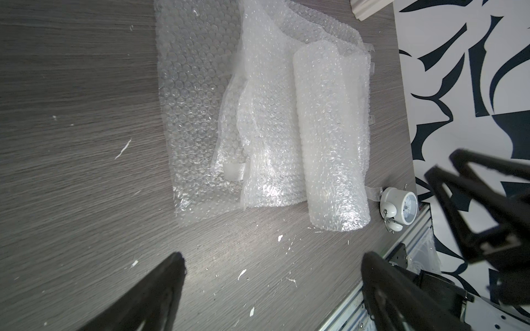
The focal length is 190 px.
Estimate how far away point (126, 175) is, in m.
0.198
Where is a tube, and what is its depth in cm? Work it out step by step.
Position in the image: (330, 137)
Opposite edges: (326, 41), (343, 231)
Apparent size = √((343 − 326)² + (231 − 41)²) = 191 px
True size ≈ 26.2 cm
Distance from the camera = focal length × true size / apparent size = 190 × 26.2 / 191 = 26.1 cm
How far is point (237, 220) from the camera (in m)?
0.265
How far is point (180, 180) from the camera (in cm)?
22.5
